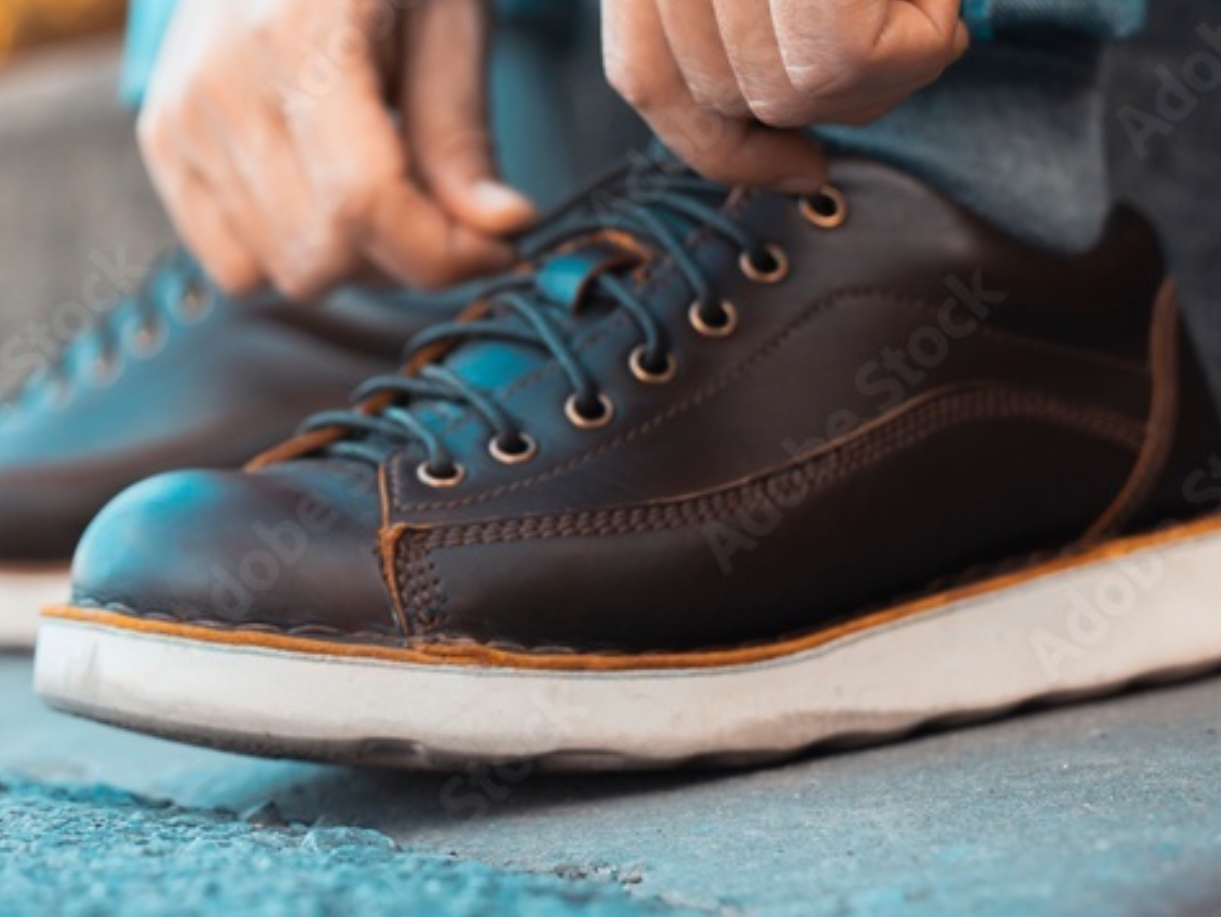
Work out how far the brown leather shoe located at (696, 501) is from the camera's viewpoint.
(1) 78.8 cm
(2) 40.3 cm
=> 1
Which is nearer in depth, the shoelace located at (555, 318) or the spot at (140, 354)?
(1) the shoelace located at (555, 318)
(2) the spot at (140, 354)
=> 1
What distance is the shoe toe cap located at (240, 552) from the camera at?
(1) 119.2 cm
(2) 185.0 cm
(3) 76.8 cm
(4) 287.1 cm
=> 3
Can you measure the shoe toe cap located at (240, 552) to the shoelace located at (555, 318)?
(1) 45.1 cm
(2) 95.0 cm
(3) 21.5 cm
(4) 10.2 cm
=> 4
